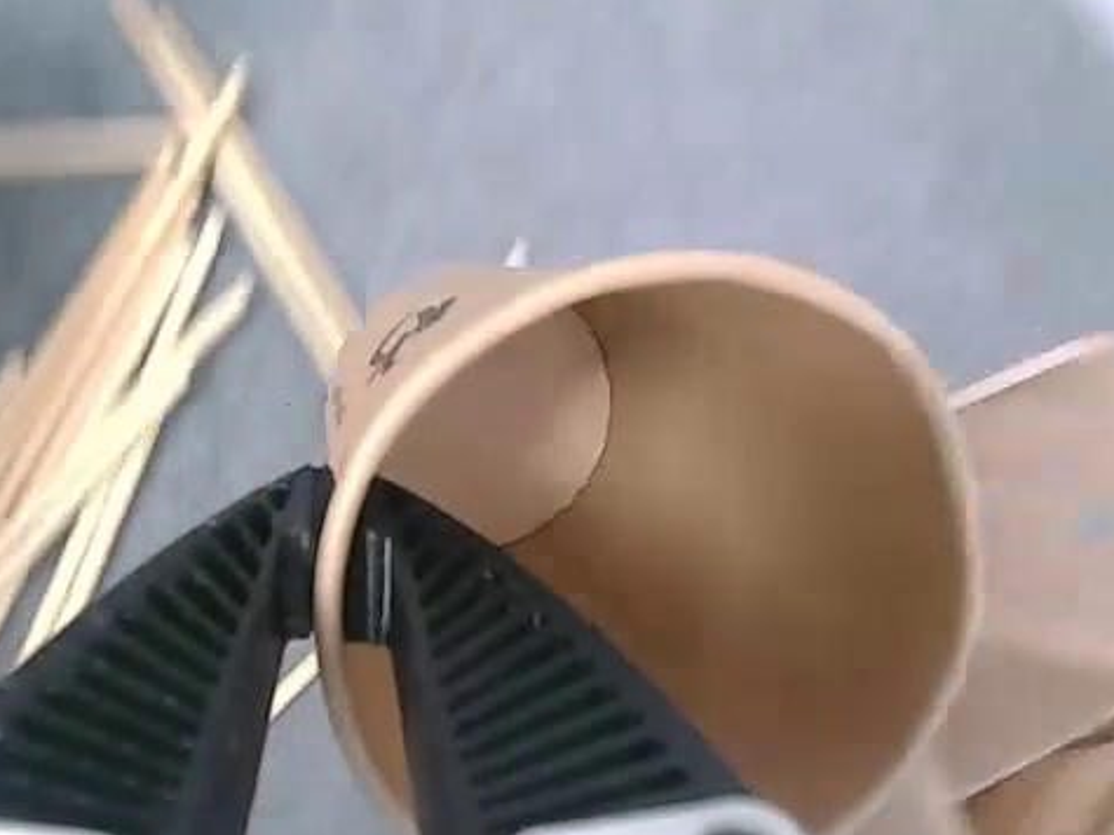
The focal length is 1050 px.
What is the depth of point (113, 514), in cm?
30.5
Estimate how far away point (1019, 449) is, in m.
0.212
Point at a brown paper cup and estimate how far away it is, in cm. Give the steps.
Location: (1056, 435)
Edge pixels: (1047, 357), (1047, 751)
Span in the image = 751 - 357 = 394 px
Physical span ≈ 8.2 cm
Distance from the camera = focal length × physical span / span in the image = 1050 × 8.2 / 394 = 21.9 cm
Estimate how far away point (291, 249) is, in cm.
32.7
